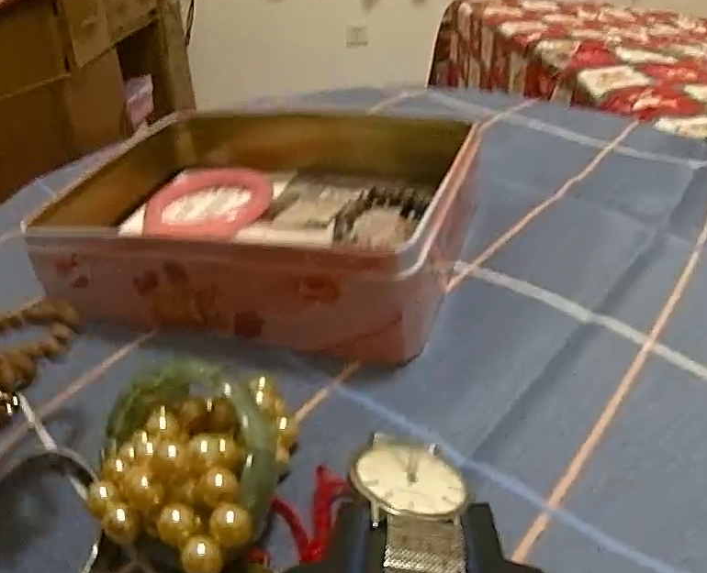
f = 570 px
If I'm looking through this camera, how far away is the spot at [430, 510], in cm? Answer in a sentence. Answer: From the lens, the spot at [430, 510] is about 10.8 centimetres away.
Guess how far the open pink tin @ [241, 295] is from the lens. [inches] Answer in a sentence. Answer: The open pink tin @ [241, 295] appears at a camera distance of 8.3 inches.
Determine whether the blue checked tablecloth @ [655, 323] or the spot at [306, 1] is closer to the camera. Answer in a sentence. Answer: Of the blue checked tablecloth @ [655, 323] and the spot at [306, 1], the lower depth value goes to the blue checked tablecloth @ [655, 323].
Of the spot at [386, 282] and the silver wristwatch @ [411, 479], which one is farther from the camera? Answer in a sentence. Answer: Out of the silver wristwatch @ [411, 479] and the spot at [386, 282], the one further from the camera is the spot at [386, 282].
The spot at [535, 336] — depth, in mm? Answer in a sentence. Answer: The camera sees the spot at [535, 336] at a depth of 214 millimetres.
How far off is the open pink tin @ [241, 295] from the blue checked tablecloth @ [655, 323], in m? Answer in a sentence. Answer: In the real scene, the blue checked tablecloth @ [655, 323] and the open pink tin @ [241, 295] are separated by 0.169 metres, point to point.
